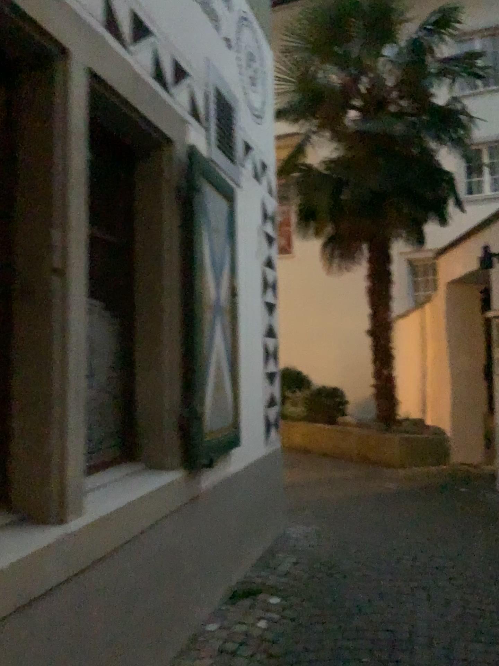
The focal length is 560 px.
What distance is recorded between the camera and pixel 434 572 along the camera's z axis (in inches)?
129

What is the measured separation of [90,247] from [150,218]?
13.8 inches

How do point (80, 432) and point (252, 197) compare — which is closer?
point (80, 432)

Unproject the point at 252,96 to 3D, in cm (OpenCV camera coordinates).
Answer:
(3, -166, 405)

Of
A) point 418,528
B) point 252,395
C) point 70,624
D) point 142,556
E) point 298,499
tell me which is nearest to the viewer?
point 70,624

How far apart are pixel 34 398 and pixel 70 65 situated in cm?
111

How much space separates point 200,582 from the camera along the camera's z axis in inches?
109

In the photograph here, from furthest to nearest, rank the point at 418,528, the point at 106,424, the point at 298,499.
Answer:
the point at 298,499, the point at 418,528, the point at 106,424

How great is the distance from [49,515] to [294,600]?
5.54 feet

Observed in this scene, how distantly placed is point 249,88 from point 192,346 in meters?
2.20

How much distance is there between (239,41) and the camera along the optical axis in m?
3.75

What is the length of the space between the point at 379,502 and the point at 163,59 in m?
3.89

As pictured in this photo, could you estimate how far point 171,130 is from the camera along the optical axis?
2.61m

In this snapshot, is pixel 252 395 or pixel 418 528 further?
pixel 418 528

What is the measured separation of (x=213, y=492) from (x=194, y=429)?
44cm

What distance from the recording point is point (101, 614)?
1891 mm

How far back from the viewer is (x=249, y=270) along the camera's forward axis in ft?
12.1

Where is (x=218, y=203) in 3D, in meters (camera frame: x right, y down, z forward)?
(-0.16, -0.67, 3.05)

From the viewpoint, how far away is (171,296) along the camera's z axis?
262cm

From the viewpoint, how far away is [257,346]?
388 cm

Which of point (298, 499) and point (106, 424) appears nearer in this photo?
point (106, 424)

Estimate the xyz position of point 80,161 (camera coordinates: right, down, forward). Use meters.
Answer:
(-0.57, -0.55, 1.88)

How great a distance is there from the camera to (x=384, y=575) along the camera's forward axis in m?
3.24
